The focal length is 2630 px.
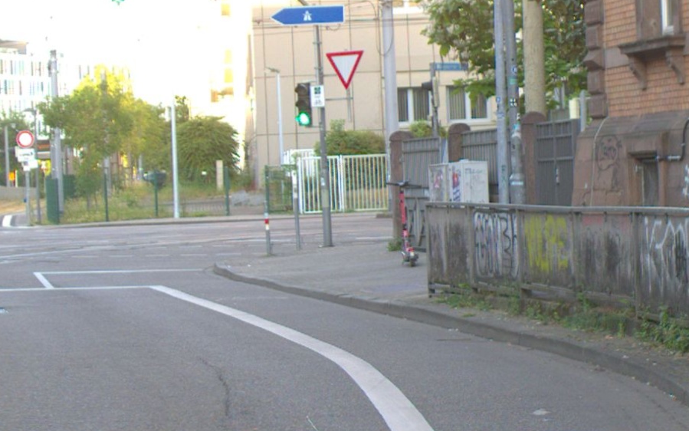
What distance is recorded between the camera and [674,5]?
1199 inches

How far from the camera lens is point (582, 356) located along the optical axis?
21697 millimetres

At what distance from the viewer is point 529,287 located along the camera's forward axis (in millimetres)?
25558

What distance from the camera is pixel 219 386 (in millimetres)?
19824

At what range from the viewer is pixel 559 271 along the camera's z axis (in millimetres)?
24647

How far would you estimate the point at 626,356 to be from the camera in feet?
66.8

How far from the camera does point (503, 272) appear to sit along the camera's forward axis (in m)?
26.9

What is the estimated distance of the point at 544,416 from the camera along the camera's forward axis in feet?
54.7

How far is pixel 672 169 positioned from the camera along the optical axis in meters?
30.2
